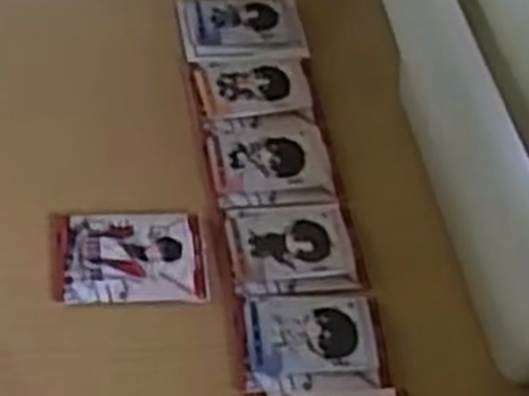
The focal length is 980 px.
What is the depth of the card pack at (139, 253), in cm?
69.4
